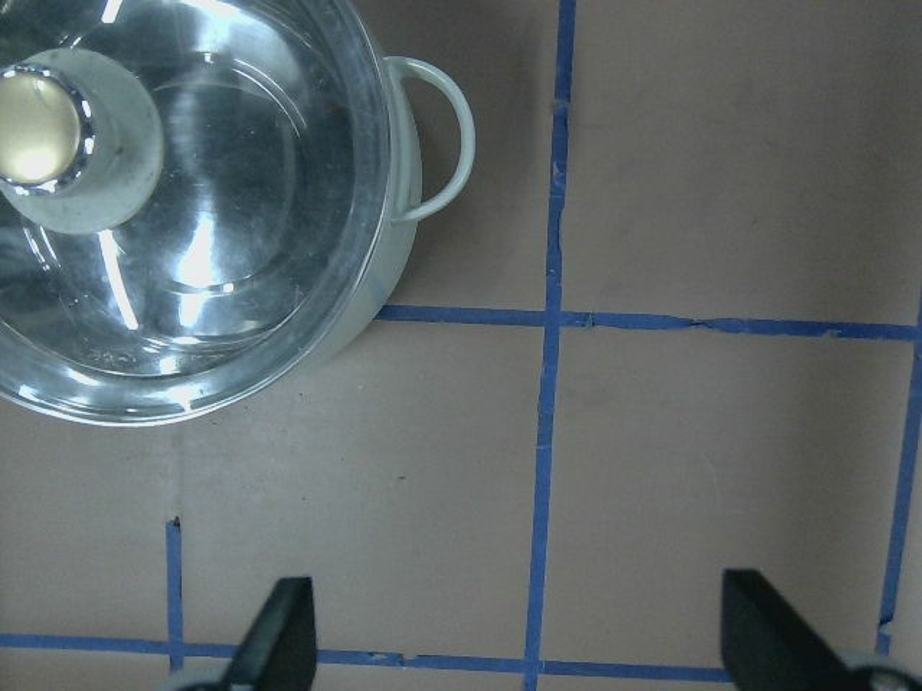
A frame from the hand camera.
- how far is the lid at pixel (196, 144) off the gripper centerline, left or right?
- About 16.5 centimeters left, I think.
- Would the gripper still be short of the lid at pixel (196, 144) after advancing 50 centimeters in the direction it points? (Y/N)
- N
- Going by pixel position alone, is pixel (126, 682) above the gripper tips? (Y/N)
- N.
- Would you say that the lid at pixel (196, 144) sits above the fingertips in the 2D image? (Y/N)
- Y.
